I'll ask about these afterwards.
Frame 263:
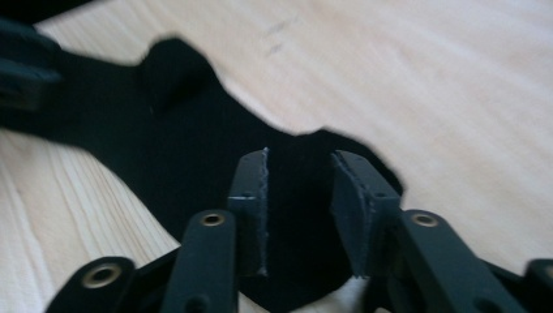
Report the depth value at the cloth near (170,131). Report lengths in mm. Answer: Roughly 174 mm
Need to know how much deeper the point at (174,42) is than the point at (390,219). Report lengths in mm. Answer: Roughly 130 mm
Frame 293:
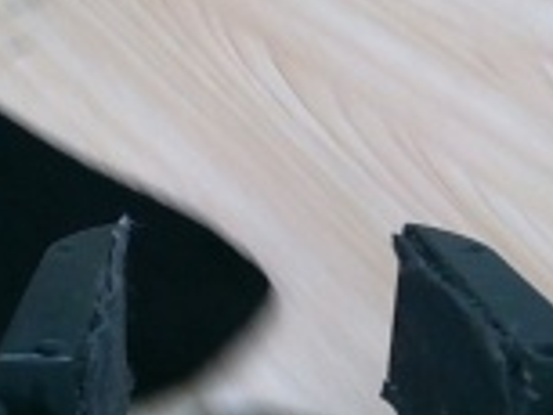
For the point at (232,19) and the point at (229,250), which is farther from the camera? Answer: The point at (232,19)
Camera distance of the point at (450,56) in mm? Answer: Roughly 284 mm
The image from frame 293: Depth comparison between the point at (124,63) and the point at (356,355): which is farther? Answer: The point at (124,63)
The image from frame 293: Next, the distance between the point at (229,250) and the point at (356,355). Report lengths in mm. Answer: Roughly 46 mm
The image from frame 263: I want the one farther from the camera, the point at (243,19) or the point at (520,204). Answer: The point at (243,19)
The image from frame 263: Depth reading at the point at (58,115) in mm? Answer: Roughly 184 mm
